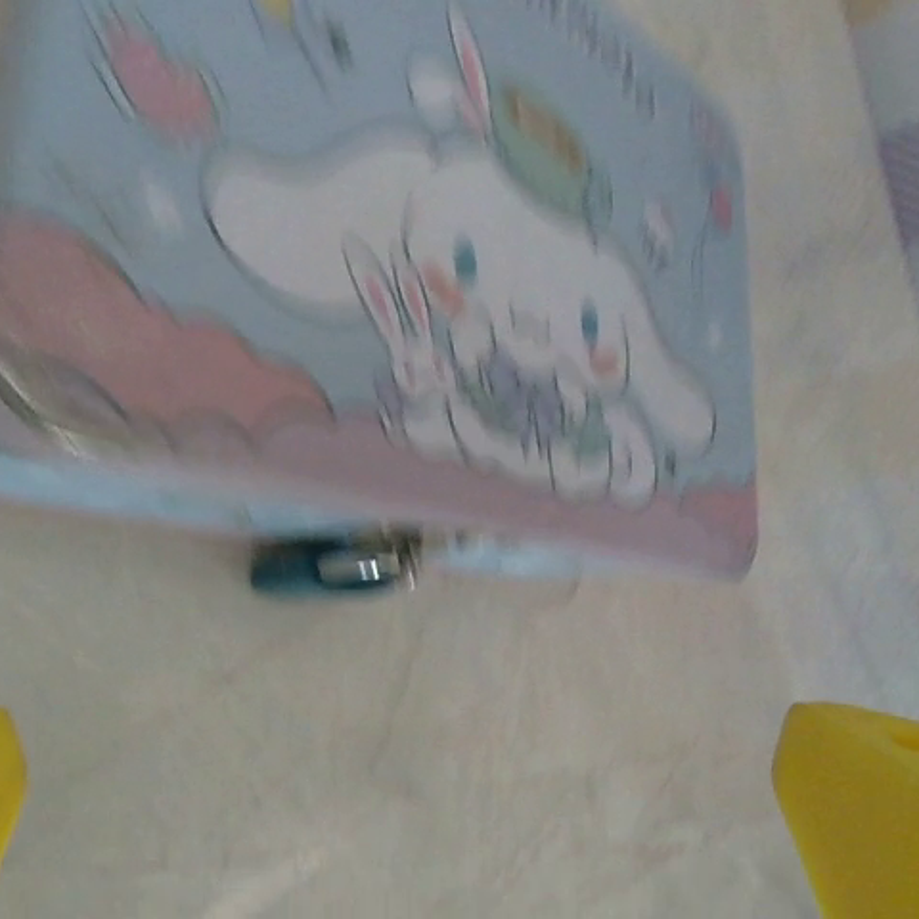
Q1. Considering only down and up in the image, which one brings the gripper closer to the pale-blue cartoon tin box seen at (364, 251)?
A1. Up.

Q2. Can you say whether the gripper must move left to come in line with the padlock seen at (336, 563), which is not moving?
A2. Yep.

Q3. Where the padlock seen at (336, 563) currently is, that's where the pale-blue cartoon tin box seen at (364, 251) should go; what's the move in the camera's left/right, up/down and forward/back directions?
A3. Left: 0.3 inches, down: 2.1 inches, forward: 1.7 inches.

